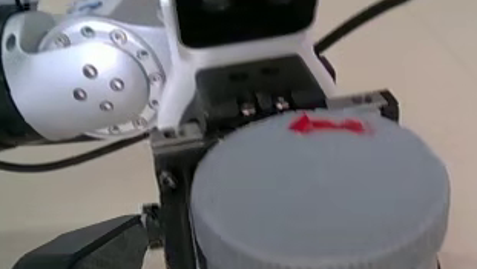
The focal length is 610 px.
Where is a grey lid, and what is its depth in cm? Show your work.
Position in the image: (321, 208)
Endpoints: (192, 207), (448, 207)
Size in the image = 448 - 192 = 256 px
Real size ~ 4.5 cm
Depth = focal length * real size / size in the image = 610 * 4.5 / 256 = 10.7 cm
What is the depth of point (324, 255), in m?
0.10
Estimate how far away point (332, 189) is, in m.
0.11
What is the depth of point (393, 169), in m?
0.12
